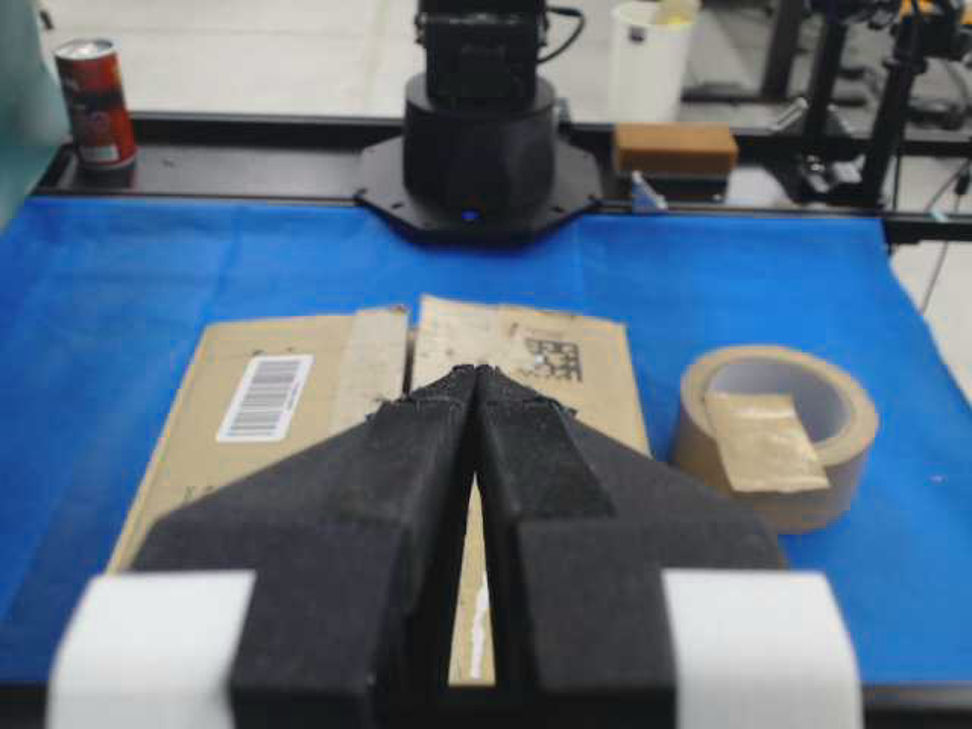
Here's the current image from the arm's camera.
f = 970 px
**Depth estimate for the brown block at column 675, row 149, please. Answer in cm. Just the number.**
90.6

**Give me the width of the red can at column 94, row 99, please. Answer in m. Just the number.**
0.049

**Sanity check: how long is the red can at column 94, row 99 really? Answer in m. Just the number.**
0.120

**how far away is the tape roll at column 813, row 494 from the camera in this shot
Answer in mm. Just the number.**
491

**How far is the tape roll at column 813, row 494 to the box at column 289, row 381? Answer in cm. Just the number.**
27.0

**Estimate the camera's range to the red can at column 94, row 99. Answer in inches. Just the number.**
34.8

